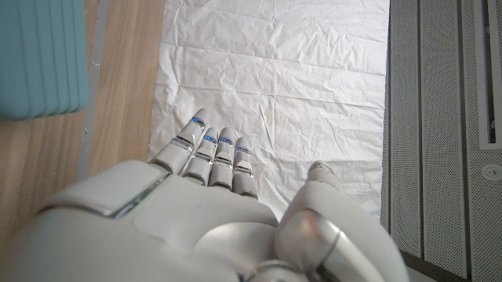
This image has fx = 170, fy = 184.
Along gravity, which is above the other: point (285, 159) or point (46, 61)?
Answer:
Point (285, 159)
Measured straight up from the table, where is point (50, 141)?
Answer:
0.0 centimetres
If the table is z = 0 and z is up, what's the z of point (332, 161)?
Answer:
59.5 centimetres
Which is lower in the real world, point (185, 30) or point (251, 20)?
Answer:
Point (185, 30)
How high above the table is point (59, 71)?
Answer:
4.8 centimetres
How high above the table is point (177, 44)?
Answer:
4.4 centimetres
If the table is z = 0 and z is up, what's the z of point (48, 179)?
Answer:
0.0 centimetres
